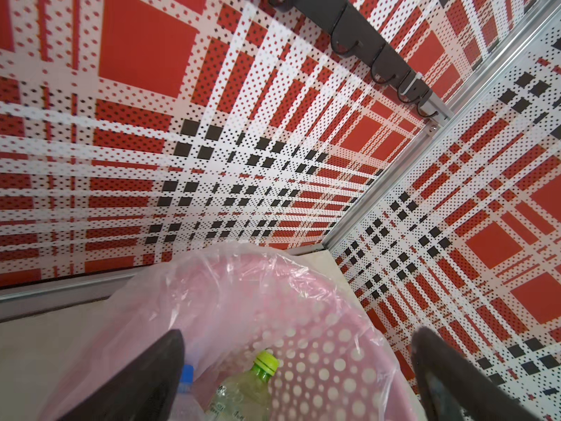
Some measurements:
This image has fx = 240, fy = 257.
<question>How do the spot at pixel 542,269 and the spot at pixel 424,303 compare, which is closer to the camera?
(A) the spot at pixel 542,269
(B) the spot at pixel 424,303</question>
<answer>A</answer>
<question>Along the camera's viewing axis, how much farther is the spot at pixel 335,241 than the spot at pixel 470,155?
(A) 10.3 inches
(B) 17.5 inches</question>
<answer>A</answer>
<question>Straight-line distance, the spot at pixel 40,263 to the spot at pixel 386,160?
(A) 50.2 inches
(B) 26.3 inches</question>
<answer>B</answer>
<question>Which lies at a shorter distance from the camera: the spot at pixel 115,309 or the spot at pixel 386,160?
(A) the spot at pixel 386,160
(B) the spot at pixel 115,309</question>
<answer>B</answer>
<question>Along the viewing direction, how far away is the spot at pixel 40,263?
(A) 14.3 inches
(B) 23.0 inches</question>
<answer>A</answer>
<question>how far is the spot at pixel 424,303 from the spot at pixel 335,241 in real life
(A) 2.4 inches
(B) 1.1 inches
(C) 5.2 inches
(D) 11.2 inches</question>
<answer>D</answer>
